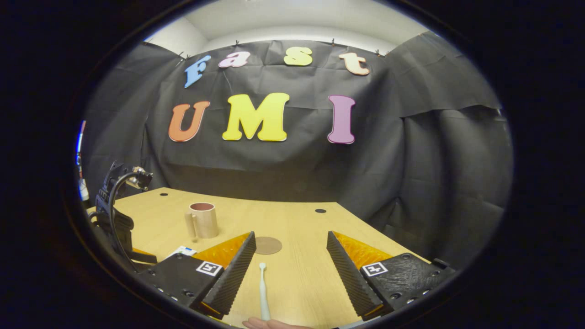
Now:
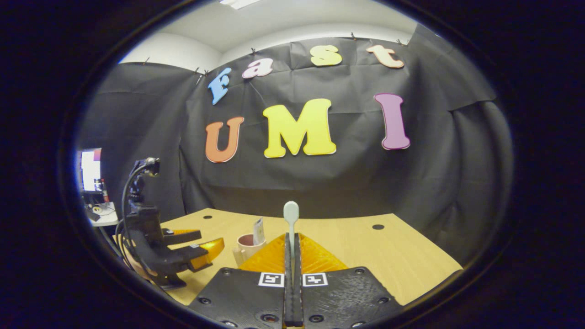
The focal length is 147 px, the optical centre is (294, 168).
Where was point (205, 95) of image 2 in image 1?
[180, 78]
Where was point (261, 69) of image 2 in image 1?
[237, 61]
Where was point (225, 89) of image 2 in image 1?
[199, 75]
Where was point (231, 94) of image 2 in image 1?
[204, 80]
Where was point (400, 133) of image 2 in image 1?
[346, 130]
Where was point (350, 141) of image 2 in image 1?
[300, 132]
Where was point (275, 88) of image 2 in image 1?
[244, 79]
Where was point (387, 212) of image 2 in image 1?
[331, 200]
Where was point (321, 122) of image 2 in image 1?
[277, 113]
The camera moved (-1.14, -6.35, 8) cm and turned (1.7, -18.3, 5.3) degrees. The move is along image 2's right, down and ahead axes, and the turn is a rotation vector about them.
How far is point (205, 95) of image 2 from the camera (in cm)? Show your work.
Same point in image 1: (180, 78)
Lens distortion: too large to triangulate
Estimated depth ≈ 91.9 cm
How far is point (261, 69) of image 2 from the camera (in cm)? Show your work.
Same point in image 1: (237, 61)
Lens distortion: too large to triangulate
Estimated depth ≈ 76.4 cm
